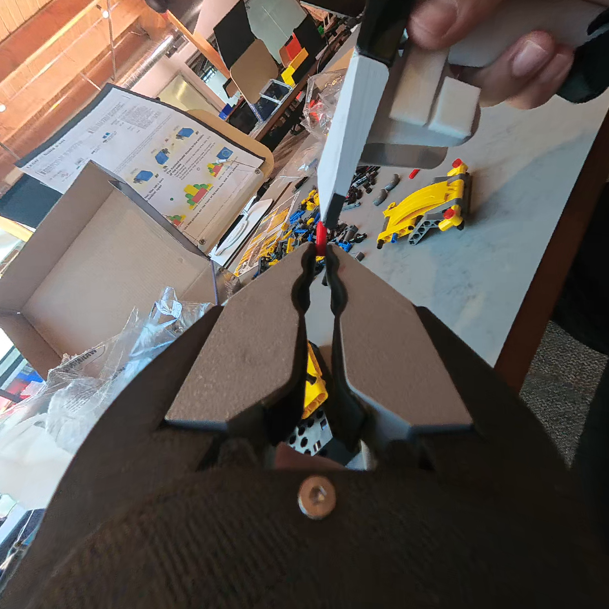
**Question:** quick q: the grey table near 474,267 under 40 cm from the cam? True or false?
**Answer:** True

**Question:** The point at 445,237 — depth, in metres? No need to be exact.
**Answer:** 0.24 m

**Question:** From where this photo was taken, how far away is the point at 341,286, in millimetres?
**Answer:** 103 mm

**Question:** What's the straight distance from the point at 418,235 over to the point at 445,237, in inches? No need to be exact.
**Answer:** 1 in

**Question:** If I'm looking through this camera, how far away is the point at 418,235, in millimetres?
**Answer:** 253 mm

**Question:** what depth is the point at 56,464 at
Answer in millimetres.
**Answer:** 315 mm

